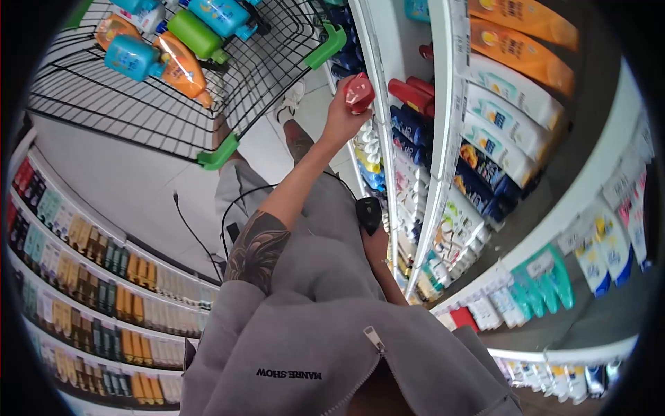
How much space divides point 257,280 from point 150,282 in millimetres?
1628

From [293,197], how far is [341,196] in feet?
0.953

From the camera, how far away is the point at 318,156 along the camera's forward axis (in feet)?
1.146

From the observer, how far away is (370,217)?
0.518 meters

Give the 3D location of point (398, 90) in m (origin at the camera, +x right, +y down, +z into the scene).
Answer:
(0.214, -0.400, 0.602)

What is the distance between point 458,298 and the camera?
78.3 centimetres

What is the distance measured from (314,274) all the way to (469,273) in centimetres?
110.4

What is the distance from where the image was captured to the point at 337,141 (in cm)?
36.0

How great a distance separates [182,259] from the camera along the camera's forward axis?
1.581 meters

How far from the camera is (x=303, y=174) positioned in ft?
1.105

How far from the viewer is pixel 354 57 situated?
0.685 metres

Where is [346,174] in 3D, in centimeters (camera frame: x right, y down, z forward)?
(9.6, -26.9, 155.3)

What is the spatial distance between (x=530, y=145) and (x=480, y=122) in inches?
4.72

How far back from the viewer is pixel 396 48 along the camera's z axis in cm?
51.3

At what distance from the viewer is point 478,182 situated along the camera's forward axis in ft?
1.377

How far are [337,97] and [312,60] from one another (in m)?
0.090

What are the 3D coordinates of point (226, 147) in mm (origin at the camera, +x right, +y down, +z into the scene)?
(-199, -119, 350)

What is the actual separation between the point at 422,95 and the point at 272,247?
2.120 feet
